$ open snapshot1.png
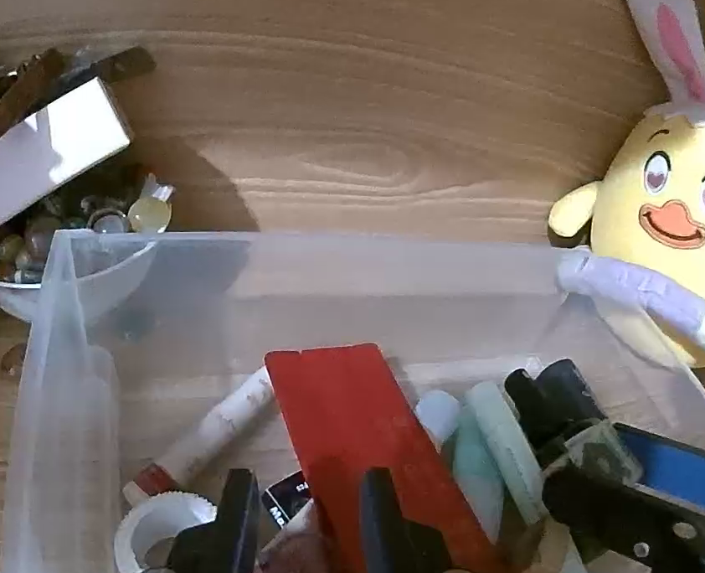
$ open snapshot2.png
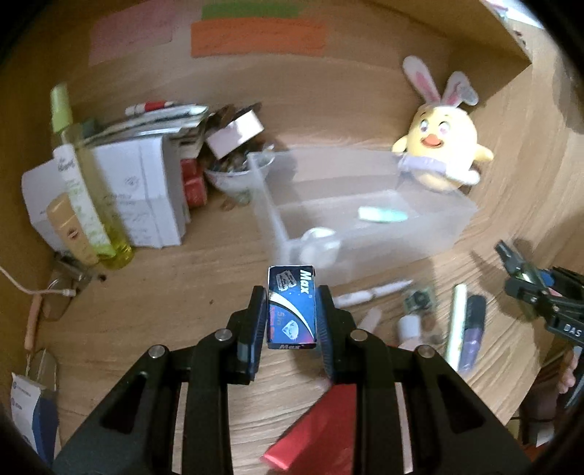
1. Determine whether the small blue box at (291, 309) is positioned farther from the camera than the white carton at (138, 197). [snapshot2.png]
Nope.
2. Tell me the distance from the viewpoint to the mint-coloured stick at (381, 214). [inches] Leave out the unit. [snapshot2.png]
11.1
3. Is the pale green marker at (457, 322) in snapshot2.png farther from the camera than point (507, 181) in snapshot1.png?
Nope.
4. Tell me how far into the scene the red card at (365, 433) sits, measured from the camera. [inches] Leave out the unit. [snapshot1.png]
7.4
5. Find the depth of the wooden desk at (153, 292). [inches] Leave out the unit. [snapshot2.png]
7.7
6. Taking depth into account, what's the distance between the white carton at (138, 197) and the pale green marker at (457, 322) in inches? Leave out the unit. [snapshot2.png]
13.7
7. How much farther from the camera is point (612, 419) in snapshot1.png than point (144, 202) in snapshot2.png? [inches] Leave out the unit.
1.5
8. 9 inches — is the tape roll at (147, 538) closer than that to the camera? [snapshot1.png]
Yep.
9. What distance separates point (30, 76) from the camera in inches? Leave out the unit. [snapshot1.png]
6.5
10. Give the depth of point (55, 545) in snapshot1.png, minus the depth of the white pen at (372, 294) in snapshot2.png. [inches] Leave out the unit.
-4.0
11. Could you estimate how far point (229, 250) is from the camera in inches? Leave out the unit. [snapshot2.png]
9.7
